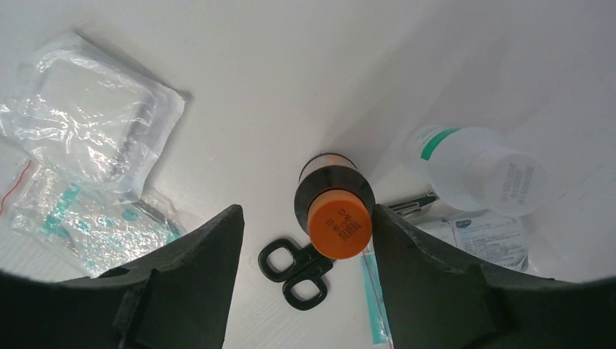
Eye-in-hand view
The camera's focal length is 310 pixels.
Compare the depth of the spot at (x=269, y=51) and the spot at (x=203, y=263). Which is farther?
Answer:
The spot at (x=269, y=51).
Compare the depth of the spot at (x=411, y=317) and the spot at (x=455, y=47). Which is farther?
Answer:
The spot at (x=455, y=47).
How far is the spot at (x=468, y=100) from where the picture was taken?
Answer:
Roughly 0.222 m.
What distance separates the spot at (x=149, y=144) from the camera?
Answer:
Roughly 0.217 m.
Range to the spot at (x=382, y=78)?
Answer:
Roughly 0.220 m.
Tell me the distance between the spot at (x=382, y=78) and the spot at (x=269, y=51).
Answer:
Roughly 0.082 m.
